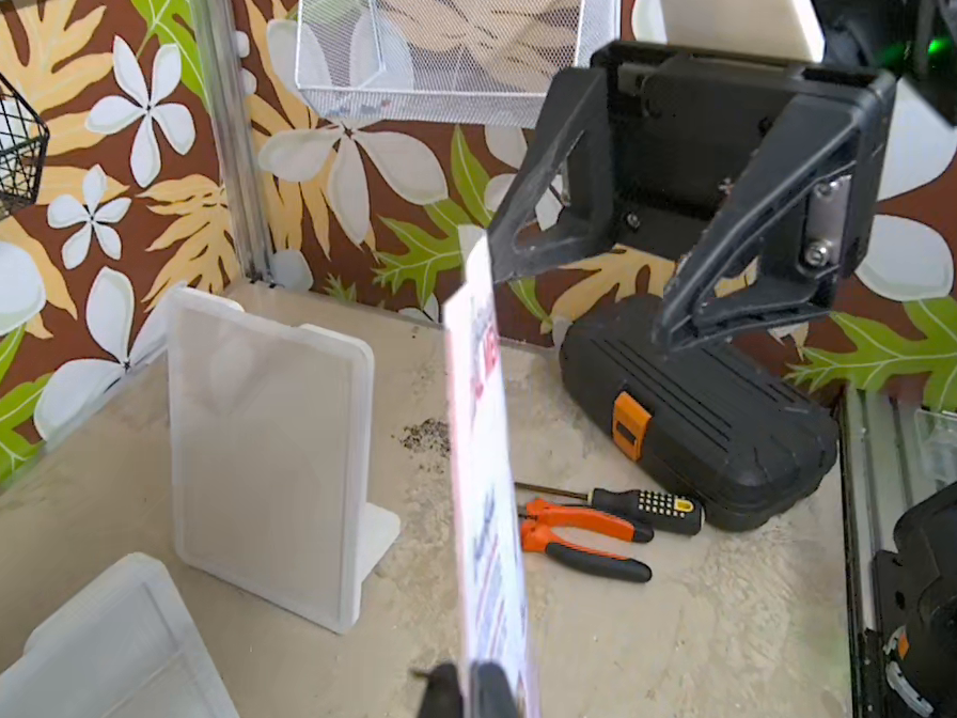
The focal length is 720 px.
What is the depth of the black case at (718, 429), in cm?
63.3
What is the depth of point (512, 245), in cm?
22.5
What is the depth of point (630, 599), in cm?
56.4
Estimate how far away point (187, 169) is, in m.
0.845
